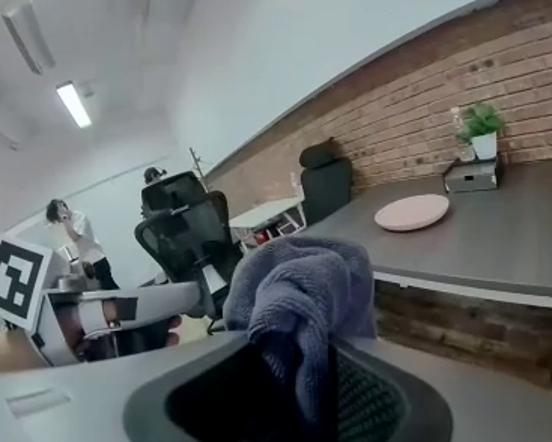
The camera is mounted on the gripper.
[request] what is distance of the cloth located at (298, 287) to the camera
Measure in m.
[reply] About 0.101 m from the camera.
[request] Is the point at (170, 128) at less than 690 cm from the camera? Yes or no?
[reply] Yes.
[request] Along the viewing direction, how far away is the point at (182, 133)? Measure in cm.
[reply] About 369.5 cm.
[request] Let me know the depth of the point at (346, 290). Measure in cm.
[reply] It's 11.1 cm away.
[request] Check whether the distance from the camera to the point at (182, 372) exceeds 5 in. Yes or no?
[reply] No.
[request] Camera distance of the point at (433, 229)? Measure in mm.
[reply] 567 mm or so.
